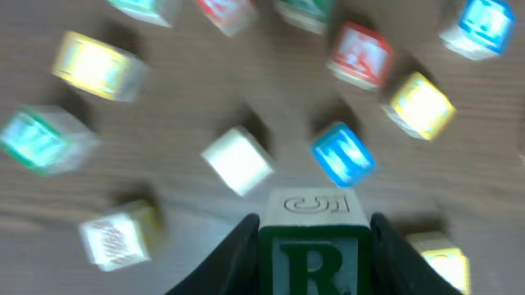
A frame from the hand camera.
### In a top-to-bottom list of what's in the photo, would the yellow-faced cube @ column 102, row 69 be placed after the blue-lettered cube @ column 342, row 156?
no

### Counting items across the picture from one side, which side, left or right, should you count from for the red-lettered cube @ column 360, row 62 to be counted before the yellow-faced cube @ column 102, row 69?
right

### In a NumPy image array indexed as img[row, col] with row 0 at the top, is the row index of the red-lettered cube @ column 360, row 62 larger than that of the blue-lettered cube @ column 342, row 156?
no

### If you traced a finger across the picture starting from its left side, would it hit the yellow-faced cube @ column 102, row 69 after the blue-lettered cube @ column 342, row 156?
no

